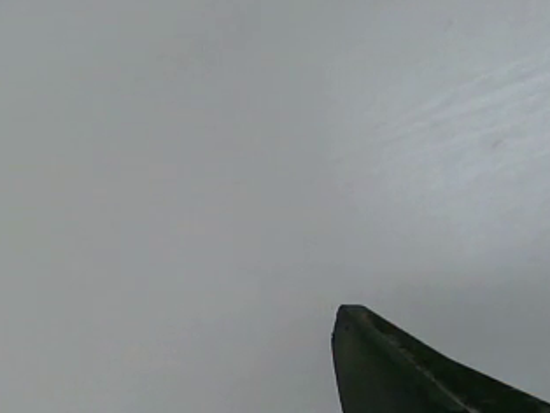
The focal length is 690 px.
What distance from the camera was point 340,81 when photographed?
43.0 cm

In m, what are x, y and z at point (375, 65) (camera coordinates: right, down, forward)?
(0.057, -0.082, 0.424)

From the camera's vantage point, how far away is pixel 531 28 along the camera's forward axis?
0.394 meters

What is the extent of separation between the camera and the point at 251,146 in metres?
0.447

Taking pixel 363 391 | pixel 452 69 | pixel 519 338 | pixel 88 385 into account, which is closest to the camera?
pixel 363 391

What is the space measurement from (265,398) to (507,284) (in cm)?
15.3

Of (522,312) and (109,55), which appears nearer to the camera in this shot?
(522,312)

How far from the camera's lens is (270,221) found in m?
0.436

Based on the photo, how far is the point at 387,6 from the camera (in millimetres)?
425

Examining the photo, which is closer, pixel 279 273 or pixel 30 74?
pixel 279 273

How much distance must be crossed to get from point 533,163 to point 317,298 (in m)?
0.137

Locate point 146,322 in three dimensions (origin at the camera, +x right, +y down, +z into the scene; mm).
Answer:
(-88, 80, 461)

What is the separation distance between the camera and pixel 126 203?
47.8 cm

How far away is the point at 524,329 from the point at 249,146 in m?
0.191

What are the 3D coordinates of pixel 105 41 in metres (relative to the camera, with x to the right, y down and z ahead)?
(-0.125, -0.122, 0.501)

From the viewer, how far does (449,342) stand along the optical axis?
0.389m

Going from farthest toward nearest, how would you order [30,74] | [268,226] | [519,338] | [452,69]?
[30,74] → [268,226] → [452,69] → [519,338]

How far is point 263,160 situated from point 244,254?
61 millimetres

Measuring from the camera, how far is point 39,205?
0.509 metres

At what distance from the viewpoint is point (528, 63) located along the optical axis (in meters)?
0.393

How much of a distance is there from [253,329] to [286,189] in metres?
0.090

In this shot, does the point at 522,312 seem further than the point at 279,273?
No

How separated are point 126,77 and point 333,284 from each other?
211 millimetres
